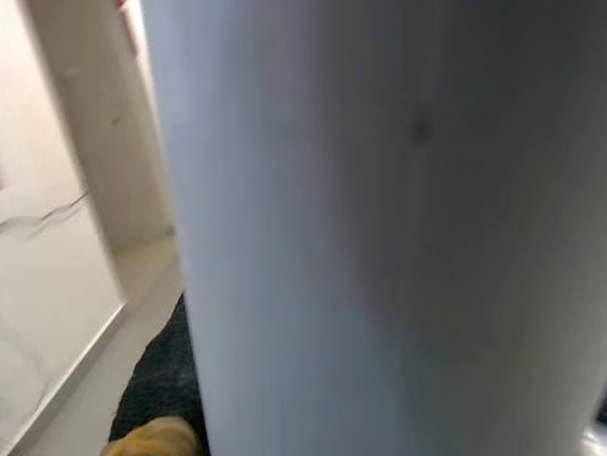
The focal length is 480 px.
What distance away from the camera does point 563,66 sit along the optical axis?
0.044 metres

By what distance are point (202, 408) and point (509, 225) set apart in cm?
4.7

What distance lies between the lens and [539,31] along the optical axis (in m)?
0.042

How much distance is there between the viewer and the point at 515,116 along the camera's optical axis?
0.045 meters

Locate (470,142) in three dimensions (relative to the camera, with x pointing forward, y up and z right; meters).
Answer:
(0.046, 0.008, 0.016)

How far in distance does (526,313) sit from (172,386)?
47 millimetres

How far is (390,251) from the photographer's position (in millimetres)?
50

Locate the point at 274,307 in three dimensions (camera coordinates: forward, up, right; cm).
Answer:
(5.5, -0.9, -0.3)

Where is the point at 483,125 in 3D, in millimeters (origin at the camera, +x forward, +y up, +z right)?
(45, 10, 17)

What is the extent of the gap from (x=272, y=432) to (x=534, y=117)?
0.047 m

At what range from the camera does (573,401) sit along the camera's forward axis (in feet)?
0.200

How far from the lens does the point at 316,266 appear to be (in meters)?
0.052

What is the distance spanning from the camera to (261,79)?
0.155 feet

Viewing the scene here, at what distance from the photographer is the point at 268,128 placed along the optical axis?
4.9 centimetres

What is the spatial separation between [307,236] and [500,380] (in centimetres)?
2.8

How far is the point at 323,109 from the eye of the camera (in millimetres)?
47

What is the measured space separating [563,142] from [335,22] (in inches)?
0.96

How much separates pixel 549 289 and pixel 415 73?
2.7 centimetres
